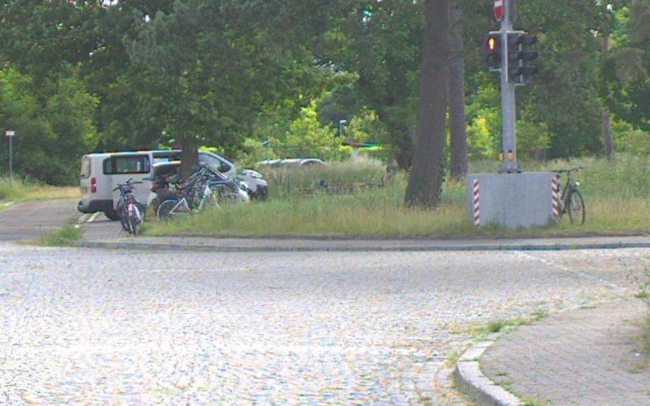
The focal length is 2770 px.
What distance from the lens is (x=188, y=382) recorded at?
18900 mm

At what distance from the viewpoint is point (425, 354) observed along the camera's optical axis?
72.0 ft

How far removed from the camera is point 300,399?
58.2 feet

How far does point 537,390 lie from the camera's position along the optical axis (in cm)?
1718

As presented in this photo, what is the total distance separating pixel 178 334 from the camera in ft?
78.1

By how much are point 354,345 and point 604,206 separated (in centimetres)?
3157

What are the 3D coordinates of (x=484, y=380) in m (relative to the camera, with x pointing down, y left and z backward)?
(1.16, -1.05, -18.26)

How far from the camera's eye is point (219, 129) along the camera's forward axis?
6658cm

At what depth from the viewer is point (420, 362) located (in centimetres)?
2117

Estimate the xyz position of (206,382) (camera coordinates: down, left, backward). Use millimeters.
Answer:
(1222, 812, -18939)

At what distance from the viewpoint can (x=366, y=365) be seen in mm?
20662

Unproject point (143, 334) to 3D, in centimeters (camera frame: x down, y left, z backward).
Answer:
(113, 157, -2388)

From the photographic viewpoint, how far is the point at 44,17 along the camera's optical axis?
221 ft
